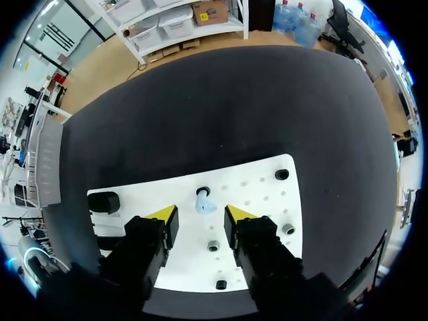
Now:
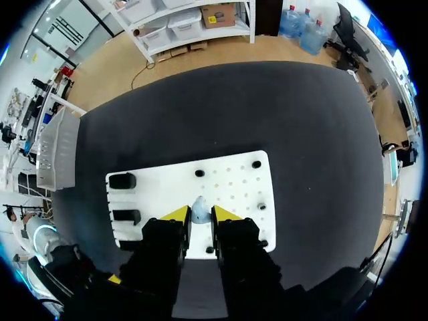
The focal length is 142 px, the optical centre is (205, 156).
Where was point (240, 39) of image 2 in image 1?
[233, 35]
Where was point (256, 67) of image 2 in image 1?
[264, 51]
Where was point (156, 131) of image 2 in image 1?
[143, 134]
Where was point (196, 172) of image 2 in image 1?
[199, 189]
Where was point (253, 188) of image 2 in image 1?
[277, 206]
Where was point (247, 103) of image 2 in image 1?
[261, 93]
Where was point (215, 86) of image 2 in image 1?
[216, 73]
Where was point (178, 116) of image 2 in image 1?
[169, 112]
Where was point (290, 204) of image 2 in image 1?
[318, 219]
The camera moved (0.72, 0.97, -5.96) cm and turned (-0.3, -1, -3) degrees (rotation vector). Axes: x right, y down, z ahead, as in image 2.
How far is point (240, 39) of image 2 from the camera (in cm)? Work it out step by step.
In image 1: (233, 35)
Lens distortion: too large to triangulate
Estimated depth ≈ 114.0 cm
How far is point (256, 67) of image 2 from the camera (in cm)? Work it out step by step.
In image 1: (264, 51)
Lens distortion: too large to triangulate
Estimated depth ≈ 21.9 cm
